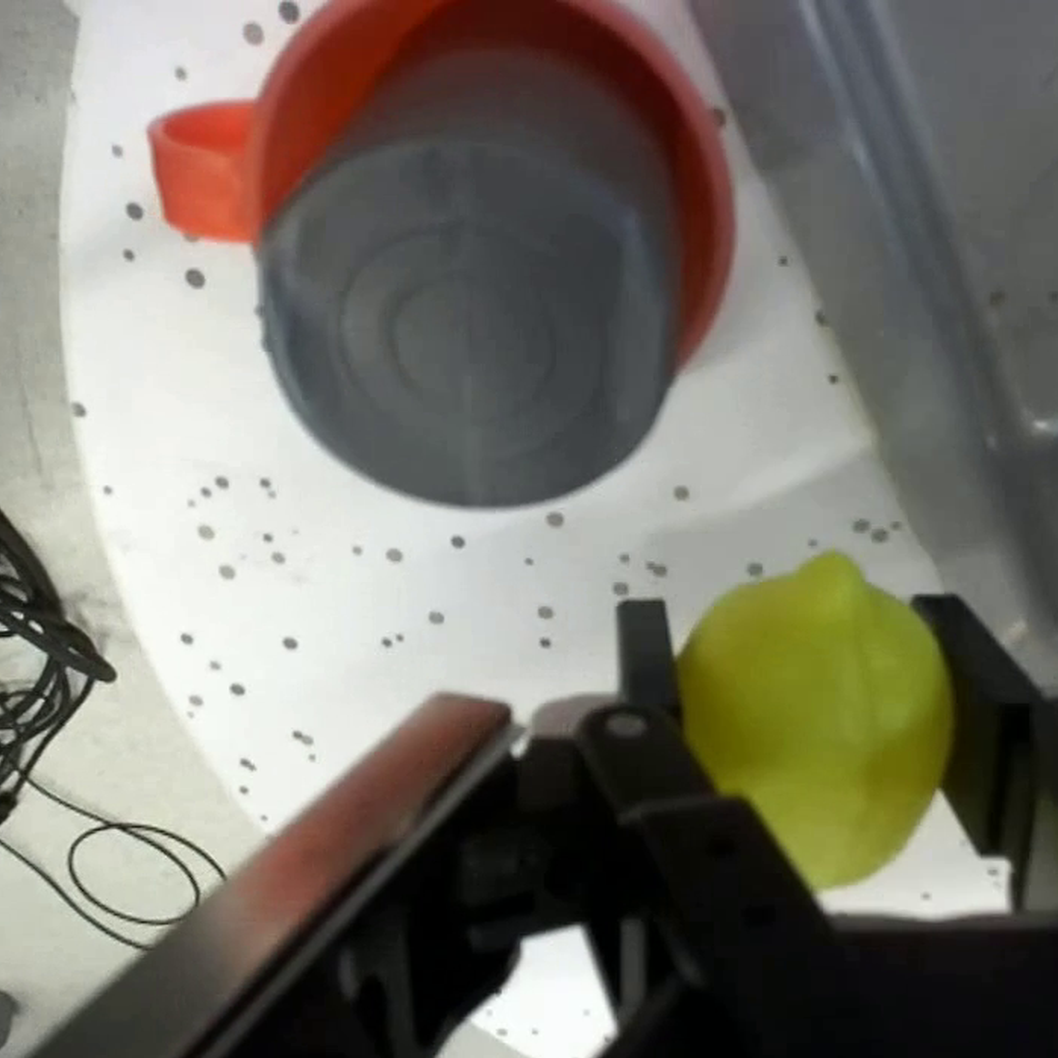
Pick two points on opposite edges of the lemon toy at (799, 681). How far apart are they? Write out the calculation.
True span ≈ 3.9 cm
Endpoints: (722, 597), (924, 816)
Span in the image = √((924 − 722)² + (816 − 597)²) = 298 px
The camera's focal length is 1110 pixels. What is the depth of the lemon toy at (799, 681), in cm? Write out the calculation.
Depth = focal length × true span / span in the image = 1110 × 3.9 / 298 = 14.5 cm
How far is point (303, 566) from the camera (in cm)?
21.4
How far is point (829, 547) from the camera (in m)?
0.198
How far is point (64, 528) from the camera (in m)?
0.944
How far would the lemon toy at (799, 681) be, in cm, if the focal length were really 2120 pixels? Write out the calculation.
Depth = focal length × true span / span in the image = 2120 × 3.9 / 298 = 27.7 cm
